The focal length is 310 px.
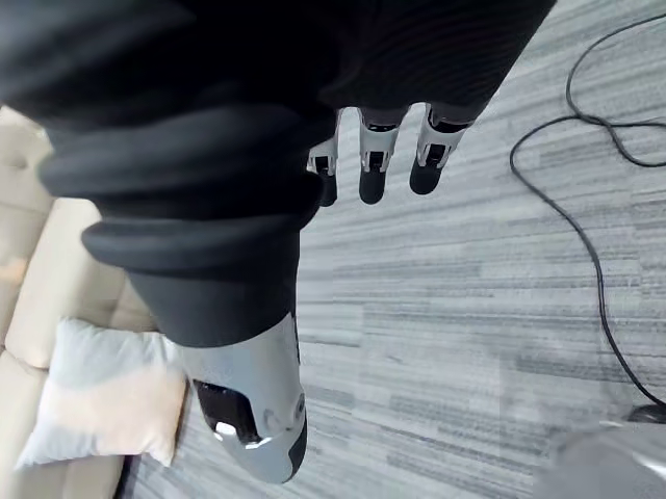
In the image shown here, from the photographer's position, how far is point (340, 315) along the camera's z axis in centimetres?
78.4

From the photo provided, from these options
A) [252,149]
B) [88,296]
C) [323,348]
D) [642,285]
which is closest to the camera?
[252,149]

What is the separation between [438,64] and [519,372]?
0.610 m

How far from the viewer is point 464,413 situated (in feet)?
1.842

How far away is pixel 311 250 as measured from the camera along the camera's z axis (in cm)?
91.6

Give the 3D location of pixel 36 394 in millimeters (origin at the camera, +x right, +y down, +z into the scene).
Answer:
(-849, 396, 914)

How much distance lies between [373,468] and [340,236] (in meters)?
0.541

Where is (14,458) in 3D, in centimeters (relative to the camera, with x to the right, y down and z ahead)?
(-87.5, 56.0, 85.4)

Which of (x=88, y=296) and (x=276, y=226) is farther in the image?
(x=88, y=296)

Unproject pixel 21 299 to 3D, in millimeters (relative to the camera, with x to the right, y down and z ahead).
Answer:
(-1240, 161, 1271)

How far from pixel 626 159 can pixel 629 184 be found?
0.048 m

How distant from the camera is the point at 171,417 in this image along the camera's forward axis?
100.5 centimetres

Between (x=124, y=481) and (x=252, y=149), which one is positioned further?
(x=124, y=481)

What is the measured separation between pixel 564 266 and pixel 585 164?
7.76 inches

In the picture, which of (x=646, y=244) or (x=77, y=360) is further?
(x=77, y=360)

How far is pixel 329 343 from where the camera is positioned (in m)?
0.778

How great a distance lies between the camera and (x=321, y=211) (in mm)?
941

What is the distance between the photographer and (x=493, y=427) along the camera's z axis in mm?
531

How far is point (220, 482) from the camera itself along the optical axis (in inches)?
33.15

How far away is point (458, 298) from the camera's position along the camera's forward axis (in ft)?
2.065

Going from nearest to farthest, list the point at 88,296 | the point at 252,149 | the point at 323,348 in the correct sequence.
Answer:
the point at 252,149 → the point at 323,348 → the point at 88,296

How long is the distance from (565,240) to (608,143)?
0.194 meters

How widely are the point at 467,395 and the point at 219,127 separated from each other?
0.647m
